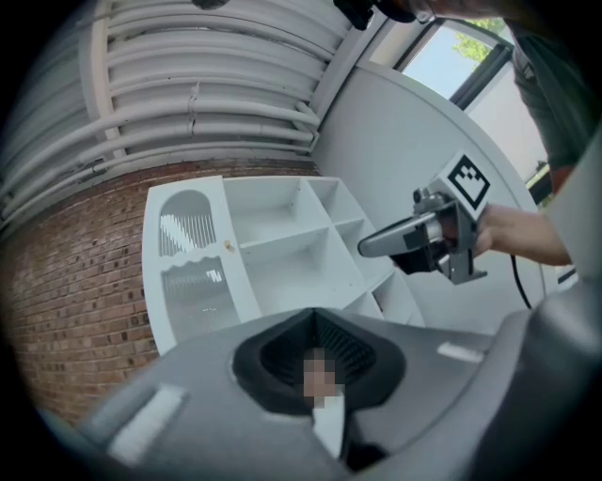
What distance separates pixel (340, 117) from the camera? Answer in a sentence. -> The camera sees pixel (340, 117) at a depth of 1055 millimeters.
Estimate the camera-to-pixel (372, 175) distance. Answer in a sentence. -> Looking through the camera, pixel (372, 175) is about 974 millimeters away.
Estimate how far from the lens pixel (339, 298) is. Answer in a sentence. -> Pixel (339, 298) appears at a camera distance of 686 millimeters.
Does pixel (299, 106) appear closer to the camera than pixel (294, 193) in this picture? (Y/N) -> N
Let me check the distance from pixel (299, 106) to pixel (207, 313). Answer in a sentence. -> Going straight from pixel (299, 106) to pixel (207, 313) covers 1725 millimeters.
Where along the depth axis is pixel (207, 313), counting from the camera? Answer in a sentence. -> Looking through the camera, pixel (207, 313) is about 316 millimeters away.
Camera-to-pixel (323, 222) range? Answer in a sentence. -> From where the picture was taken, pixel (323, 222) is about 678 millimeters away.
